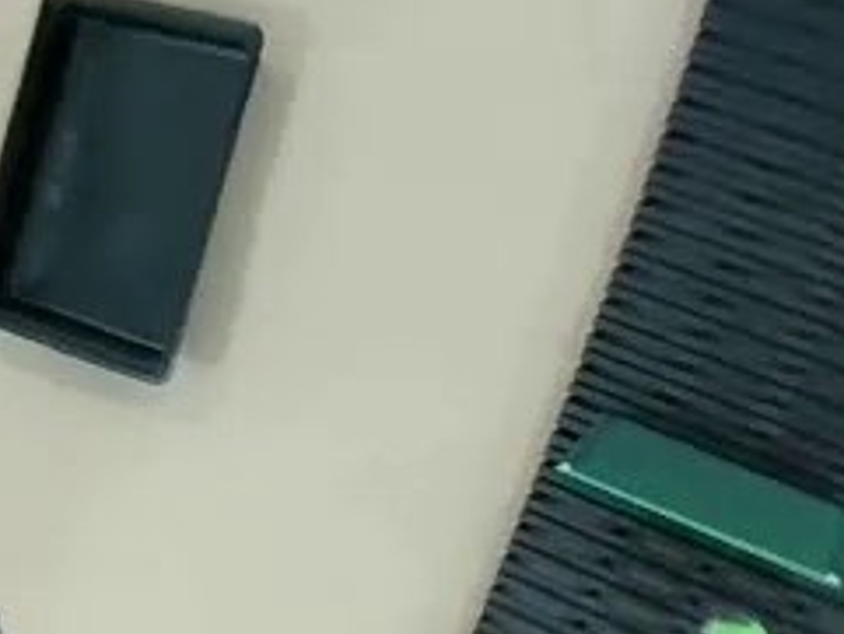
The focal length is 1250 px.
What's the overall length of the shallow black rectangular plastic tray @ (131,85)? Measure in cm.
Estimated 18.9 cm.
